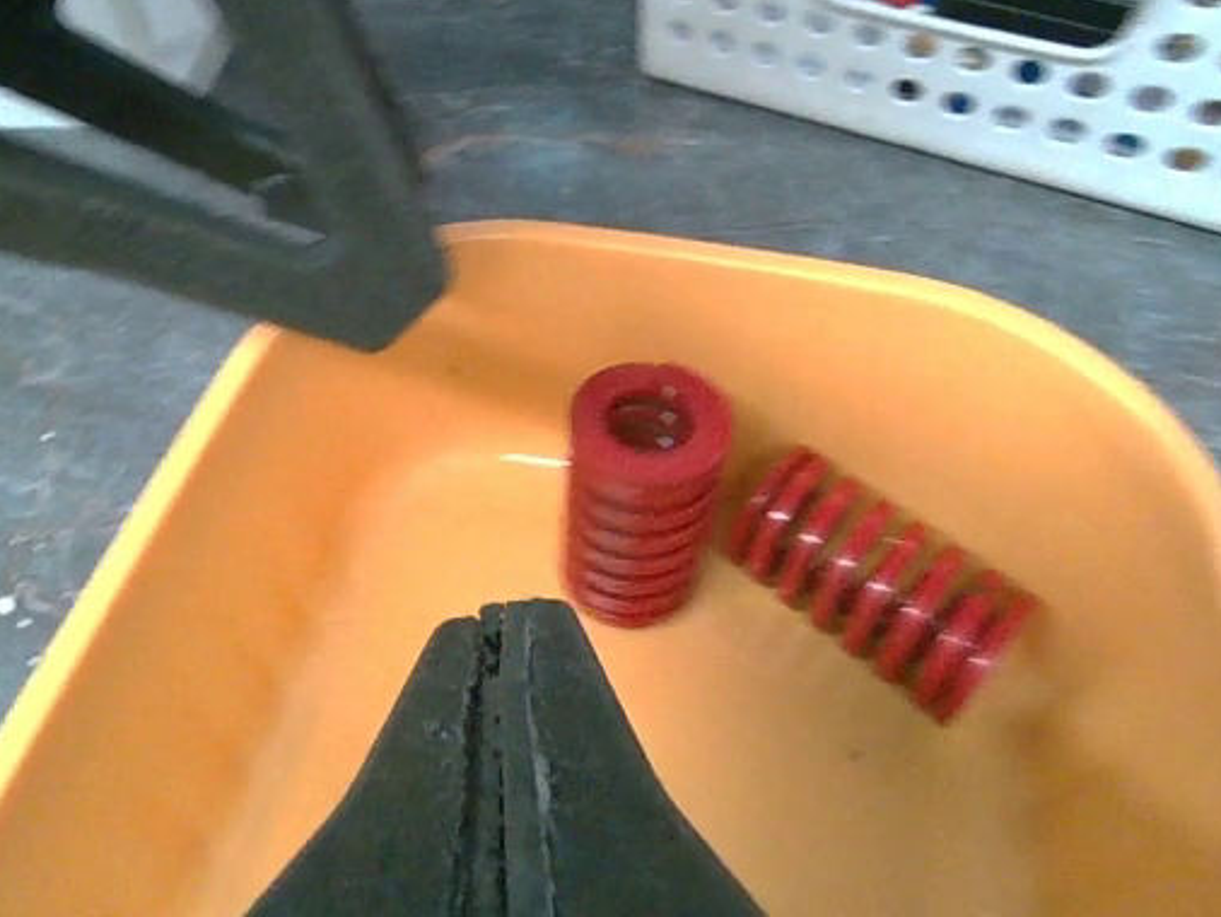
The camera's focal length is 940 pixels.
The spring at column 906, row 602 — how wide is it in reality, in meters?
Best guess: 0.028 m.
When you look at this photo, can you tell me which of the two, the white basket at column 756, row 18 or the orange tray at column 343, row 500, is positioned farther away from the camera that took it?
Farther: the white basket
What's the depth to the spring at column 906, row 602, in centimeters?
About 16.9 cm from the camera.
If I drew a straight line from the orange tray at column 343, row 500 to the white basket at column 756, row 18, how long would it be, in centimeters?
I get 19.0 cm.
